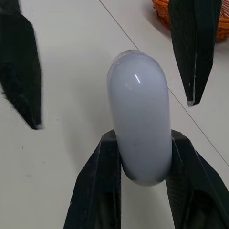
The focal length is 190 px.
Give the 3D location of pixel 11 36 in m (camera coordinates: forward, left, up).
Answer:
(0.069, 0.037, 0.028)

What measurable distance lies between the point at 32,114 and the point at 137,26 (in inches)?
15.02

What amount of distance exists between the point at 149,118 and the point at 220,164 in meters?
0.208

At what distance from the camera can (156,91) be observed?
63mm

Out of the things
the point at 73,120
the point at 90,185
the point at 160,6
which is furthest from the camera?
the point at 160,6

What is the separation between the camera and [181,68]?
0.084 meters

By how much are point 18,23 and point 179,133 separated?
0.259ft

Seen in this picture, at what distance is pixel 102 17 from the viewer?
1.309ft

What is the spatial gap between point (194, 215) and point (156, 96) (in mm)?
42

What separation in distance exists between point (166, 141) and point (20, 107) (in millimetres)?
57

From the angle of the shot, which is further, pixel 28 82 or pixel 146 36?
pixel 146 36

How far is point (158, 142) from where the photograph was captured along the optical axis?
0.064m

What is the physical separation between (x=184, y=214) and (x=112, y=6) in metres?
0.471

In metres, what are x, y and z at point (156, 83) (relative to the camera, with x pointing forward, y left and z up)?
(0.064, -0.014, 0.011)

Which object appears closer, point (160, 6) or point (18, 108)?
point (18, 108)

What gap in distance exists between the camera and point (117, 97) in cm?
6.5

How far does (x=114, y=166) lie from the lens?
0.066m

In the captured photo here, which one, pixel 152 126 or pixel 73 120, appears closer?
pixel 152 126

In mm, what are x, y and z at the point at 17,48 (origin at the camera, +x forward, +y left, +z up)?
(72, 36, 25)

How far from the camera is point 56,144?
207mm

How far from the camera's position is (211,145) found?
0.776 feet

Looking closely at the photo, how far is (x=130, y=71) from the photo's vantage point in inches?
2.57

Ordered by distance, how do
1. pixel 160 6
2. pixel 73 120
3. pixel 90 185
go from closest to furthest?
pixel 90 185
pixel 73 120
pixel 160 6
